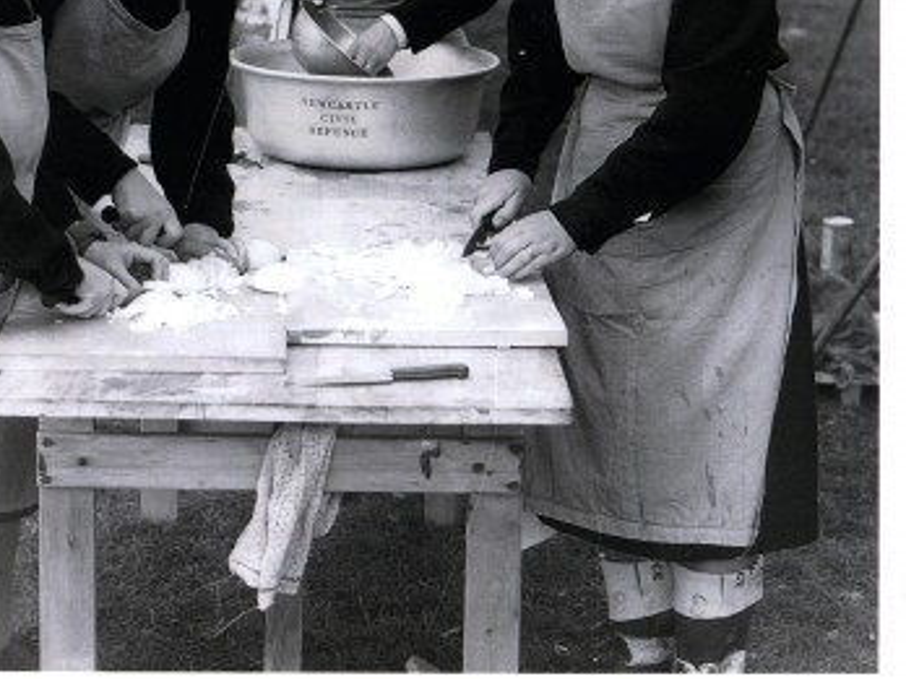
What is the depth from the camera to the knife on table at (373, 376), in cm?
232.2
